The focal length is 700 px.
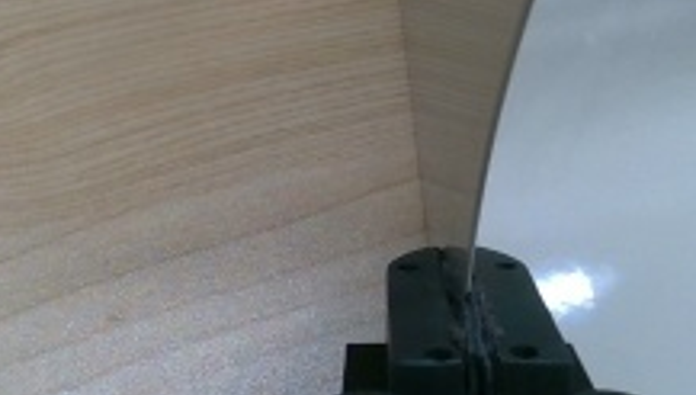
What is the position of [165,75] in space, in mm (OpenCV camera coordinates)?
(-37, -24, 147)

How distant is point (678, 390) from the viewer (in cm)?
10.9

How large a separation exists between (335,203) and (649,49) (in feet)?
0.278

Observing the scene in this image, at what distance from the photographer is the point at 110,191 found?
129 millimetres

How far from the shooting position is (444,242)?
10.1cm

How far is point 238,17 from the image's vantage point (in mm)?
159

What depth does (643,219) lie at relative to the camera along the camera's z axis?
5.13 inches

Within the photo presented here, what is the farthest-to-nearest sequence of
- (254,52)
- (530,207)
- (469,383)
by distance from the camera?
(254,52) > (530,207) > (469,383)

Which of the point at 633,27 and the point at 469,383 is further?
the point at 633,27

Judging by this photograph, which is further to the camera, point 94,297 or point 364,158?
point 364,158

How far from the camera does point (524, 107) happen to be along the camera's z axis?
0.147 metres

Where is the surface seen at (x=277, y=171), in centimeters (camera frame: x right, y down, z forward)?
(-1.3, -0.5, 13.3)

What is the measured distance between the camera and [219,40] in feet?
0.506

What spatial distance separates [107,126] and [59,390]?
0.053 m

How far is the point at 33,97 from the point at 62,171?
0.020m

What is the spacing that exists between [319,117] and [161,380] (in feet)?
0.200

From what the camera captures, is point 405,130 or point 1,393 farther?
point 405,130

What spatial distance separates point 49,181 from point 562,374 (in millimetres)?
98

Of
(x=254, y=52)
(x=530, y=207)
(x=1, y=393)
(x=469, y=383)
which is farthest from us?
(x=254, y=52)

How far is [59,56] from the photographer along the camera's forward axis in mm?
149

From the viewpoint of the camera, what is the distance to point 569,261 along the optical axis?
0.124 metres

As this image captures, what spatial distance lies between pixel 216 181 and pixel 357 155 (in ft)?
0.089

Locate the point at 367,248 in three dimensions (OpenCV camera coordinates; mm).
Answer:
(4, 9, 124)
